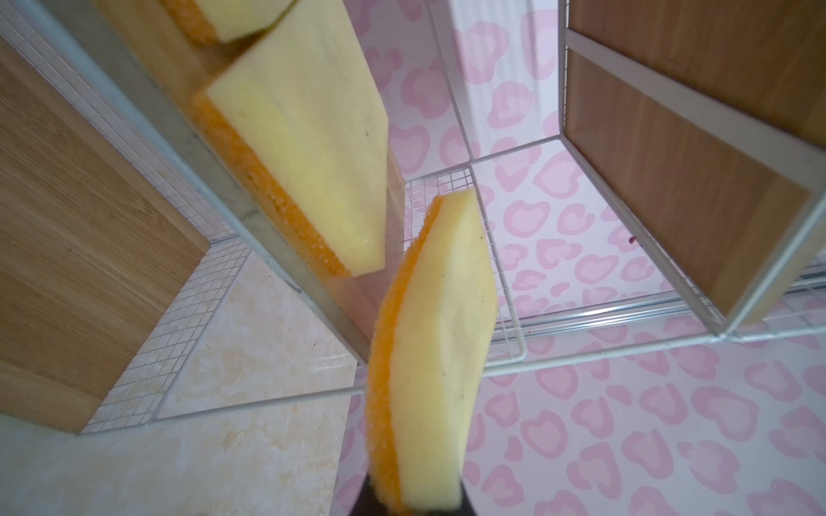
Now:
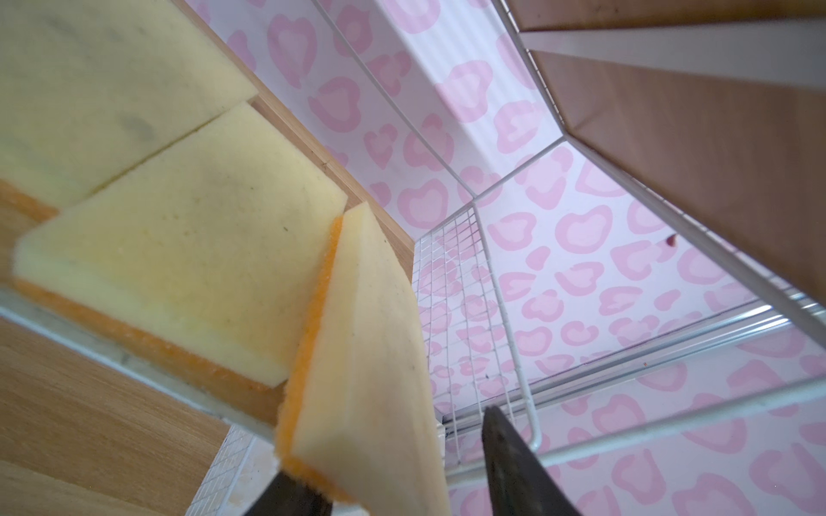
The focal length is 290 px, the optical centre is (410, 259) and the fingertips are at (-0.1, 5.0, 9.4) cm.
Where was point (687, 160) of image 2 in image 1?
[675, 192]
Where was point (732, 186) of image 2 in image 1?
[700, 218]
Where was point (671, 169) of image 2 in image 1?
[652, 194]
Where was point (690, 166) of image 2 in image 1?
[676, 197]
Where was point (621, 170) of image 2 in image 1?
[605, 182]
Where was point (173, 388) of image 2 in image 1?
[277, 254]
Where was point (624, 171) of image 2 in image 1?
[607, 183]
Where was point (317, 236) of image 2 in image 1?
[382, 149]
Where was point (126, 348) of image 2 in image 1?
[259, 203]
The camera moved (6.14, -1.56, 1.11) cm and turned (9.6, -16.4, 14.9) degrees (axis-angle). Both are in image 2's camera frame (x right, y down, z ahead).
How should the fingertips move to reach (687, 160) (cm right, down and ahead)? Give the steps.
Same point in image 1: (675, 192)
Lens distortion: small
Without the rotation = (675, 192) rotated by (-9.6, 16.4, -14.9) degrees = (828, 126)
Parallax in x = 828 − 687 = 141 px
Pixels from centre = 828 − 410 = 418 px
Depth = (focal length × move right − pixels from centre × move ahead) / parallax = (290 × 6.14 − 418 × 1.11) / 141 = (1780.6 − 463.98) / 141 = 1316.62 / 141 = 9.3 cm
Right of the camera ≈ 8.9 cm
Down from the camera ≈ -3.0 cm
Offset = (right, down, depth) − fingertips = (8.9, -3.0, 9.3) − (-0.1, 5.0, 9.4) = (9.0, -8.0, -0.1) cm
Would the fingertips close on that exact spot? no
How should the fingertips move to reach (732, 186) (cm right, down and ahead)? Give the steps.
Same point in image 1: (700, 218)
Lens distortion: small
Without the rotation = (700, 218) rotated by (-9.6, 16.4, -14.9) degrees = (892, 144)
Parallax in x = 892 − 732 = 160 px
Pixels from centre = 892 − 410 = 482 px
Depth = (focal length × move right − pixels from centre × move ahead) / parallax = (290 × 6.14 − 482 × 1.11) / 160 = (1780.6 − 535.02) / 160 = 1245.58 / 160 = 7.8 cm
Right of the camera = (x − centre x) × depth / focal length = (732 − 410) × 7.8 / 290 = 8.7 cm
Down from the camera = (y − centre y) × depth / focal length = (186 − 259) × 7.8 / 290 = -2.0 cm
Offset = (right, down, depth) − fingertips = (8.7, -2.0, 7.8) − (-0.1, 5.0, 9.4) = (8.8, -7.0, -1.6) cm
Would the fingertips close on that exact spot? no
